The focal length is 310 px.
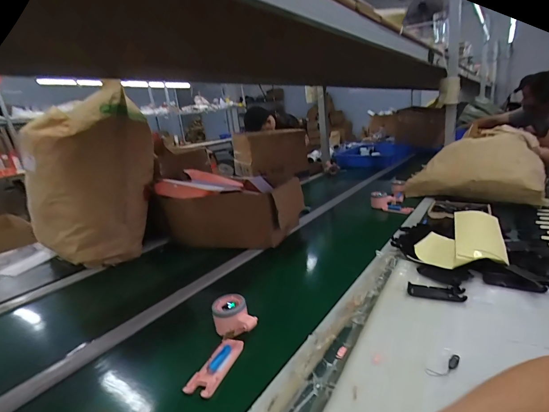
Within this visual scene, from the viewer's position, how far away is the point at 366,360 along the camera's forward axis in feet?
1.456

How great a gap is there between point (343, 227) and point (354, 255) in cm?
30.9

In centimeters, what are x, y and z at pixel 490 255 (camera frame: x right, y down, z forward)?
(44.4, 10.3, 59.4)

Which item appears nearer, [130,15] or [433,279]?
[433,279]

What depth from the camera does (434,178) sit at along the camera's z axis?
1.145 m

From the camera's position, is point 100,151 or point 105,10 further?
point 105,10

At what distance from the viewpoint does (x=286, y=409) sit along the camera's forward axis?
1.276 ft

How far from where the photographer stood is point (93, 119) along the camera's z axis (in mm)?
850

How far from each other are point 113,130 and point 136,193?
174 millimetres

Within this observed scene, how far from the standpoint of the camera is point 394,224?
1055mm

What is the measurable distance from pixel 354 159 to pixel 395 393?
5.593 ft

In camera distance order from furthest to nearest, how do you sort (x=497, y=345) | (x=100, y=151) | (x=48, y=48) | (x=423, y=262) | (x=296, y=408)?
1. (x=48, y=48)
2. (x=100, y=151)
3. (x=423, y=262)
4. (x=497, y=345)
5. (x=296, y=408)

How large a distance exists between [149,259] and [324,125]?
4.038 ft

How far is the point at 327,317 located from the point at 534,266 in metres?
0.453

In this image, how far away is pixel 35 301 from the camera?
77.1 centimetres

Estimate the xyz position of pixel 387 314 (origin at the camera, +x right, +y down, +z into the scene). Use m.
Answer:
(0.204, 0.194, 0.536)

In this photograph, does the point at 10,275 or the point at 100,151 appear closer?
the point at 100,151

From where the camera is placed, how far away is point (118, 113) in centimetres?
87.0

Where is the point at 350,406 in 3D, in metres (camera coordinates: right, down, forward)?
(0.095, 0.251, 0.379)

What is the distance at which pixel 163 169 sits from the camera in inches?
46.08

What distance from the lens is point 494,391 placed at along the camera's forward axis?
25.5cm

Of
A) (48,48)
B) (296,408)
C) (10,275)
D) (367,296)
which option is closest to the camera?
(296,408)

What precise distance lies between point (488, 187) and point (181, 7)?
50.74 inches
